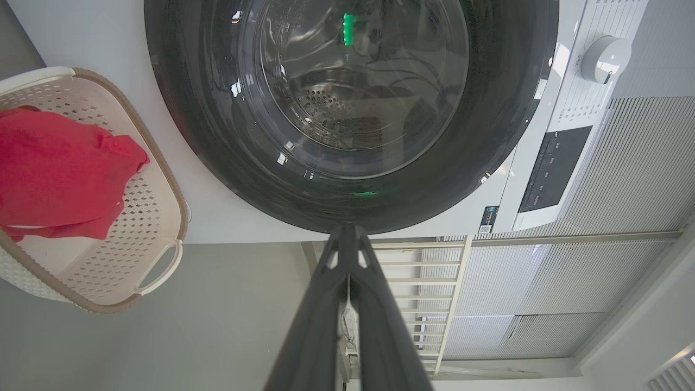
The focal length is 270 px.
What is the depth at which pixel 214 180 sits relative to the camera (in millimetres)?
462

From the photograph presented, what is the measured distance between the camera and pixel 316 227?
468 millimetres

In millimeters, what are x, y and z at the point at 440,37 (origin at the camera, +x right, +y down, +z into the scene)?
(119, -222, 336)

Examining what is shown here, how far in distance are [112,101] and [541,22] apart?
0.552 metres

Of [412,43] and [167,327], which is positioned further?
[167,327]

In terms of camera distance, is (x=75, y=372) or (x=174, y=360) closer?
(x=75, y=372)

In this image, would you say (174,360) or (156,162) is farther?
(174,360)

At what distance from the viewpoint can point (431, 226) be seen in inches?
18.51

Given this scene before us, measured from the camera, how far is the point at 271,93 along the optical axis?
40.0 cm

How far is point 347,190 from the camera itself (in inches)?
18.30

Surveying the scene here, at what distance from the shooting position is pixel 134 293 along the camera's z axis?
15.34 inches

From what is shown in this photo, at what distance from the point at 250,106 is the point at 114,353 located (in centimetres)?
56.9

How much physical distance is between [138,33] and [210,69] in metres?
0.129

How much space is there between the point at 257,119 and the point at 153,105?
6.75 inches

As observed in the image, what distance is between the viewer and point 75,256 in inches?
16.30

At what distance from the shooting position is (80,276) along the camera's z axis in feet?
1.285

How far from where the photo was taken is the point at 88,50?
0.373 metres

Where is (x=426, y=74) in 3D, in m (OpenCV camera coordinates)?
(0.110, -0.187, 0.367)

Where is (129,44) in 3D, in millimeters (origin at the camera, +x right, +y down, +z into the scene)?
(-322, -238, 364)

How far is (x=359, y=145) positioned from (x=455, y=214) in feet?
0.672

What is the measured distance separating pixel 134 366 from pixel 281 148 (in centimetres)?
59.4
